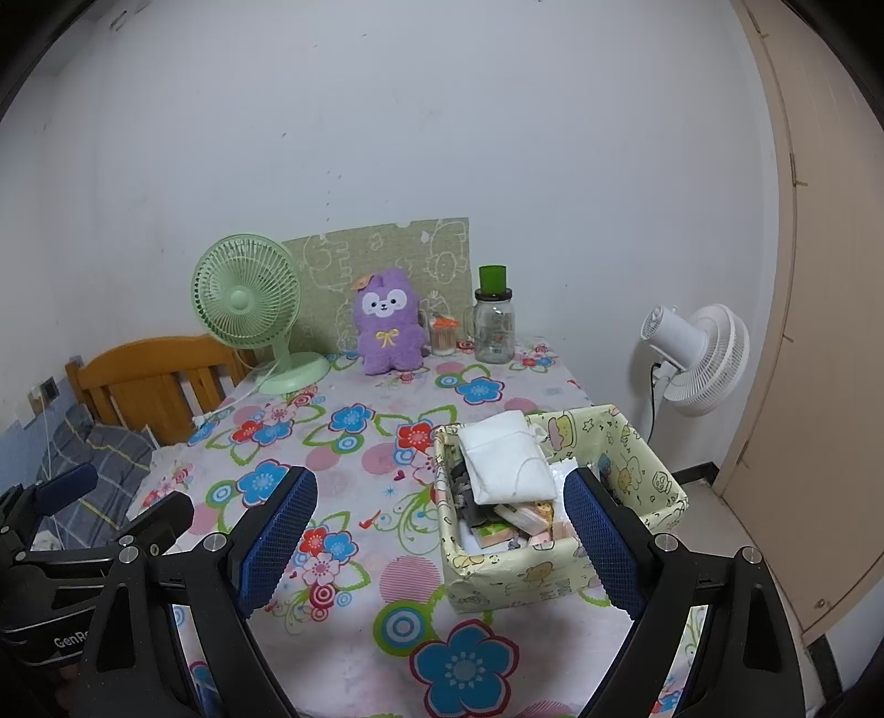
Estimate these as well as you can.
The green desk fan at x=247, y=285 sits, compared with the white fan at x=704, y=350, to the left in the photo.
Left/right direction to push the green lid at x=492, y=275 to the white fan at x=704, y=350: right.
Horizontal move in the image needed to bring the green desk fan at x=247, y=285 to the white cloth at x=504, y=459: right.
Pushing the white fan at x=704, y=350 to the pale yellow fabric basket at x=600, y=437 moves it, in depth from the camera, closer
Moving the green desk fan at x=247, y=285 over to the purple plush toy at x=385, y=312 requires a horizontal shift in the frame to the right.
The way the white cloth at x=504, y=459 must go, vertically in the frame, to land at the purple plush toy at x=385, y=312 is up.
To be in the horizontal centre of the wrist-camera image, the pale yellow fabric basket at x=600, y=437 would need to be nudged to the left.
